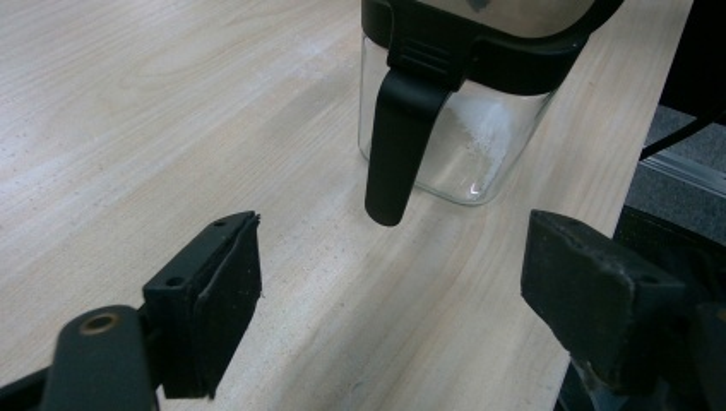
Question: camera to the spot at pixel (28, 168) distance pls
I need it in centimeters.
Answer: 17.5 cm

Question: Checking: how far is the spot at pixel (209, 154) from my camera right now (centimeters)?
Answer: 18.6 cm

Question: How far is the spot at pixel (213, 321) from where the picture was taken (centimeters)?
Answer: 7.1 cm

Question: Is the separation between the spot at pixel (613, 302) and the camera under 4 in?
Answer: Yep

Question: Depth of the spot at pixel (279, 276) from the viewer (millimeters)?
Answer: 152 mm

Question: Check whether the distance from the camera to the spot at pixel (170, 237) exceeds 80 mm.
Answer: Yep

